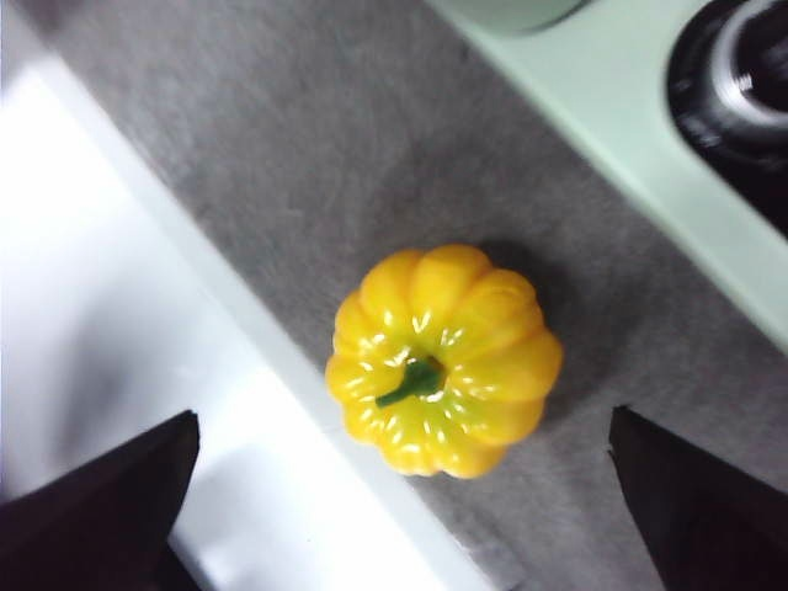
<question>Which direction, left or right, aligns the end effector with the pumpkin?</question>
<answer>Right.</answer>
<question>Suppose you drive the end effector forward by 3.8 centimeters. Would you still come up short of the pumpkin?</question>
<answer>Yes.</answer>
